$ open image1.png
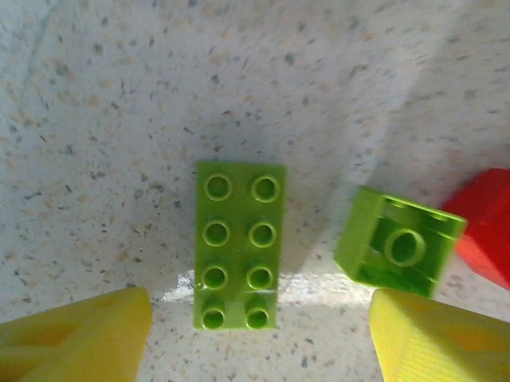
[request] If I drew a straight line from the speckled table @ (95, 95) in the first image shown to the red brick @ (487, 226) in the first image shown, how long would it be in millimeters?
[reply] 143
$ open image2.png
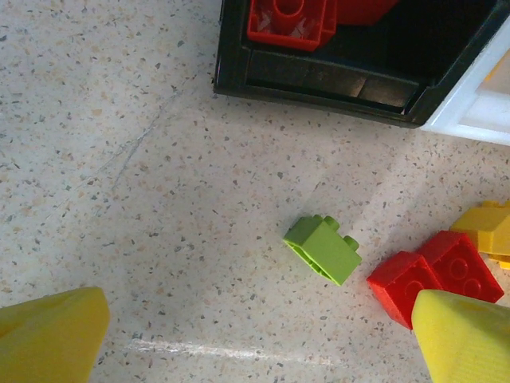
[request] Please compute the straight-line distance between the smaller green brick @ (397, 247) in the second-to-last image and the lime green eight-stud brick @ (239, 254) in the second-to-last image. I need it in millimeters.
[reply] 56
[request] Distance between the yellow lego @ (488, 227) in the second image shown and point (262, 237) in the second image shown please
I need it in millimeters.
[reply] 137
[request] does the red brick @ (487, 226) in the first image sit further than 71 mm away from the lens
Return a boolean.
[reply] true
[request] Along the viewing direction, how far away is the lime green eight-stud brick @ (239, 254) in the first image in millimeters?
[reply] 111
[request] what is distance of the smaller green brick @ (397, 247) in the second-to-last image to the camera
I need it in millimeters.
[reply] 109
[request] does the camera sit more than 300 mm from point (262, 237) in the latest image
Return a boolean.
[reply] false
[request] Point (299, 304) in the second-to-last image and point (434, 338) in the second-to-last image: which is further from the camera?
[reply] point (299, 304) in the second-to-last image
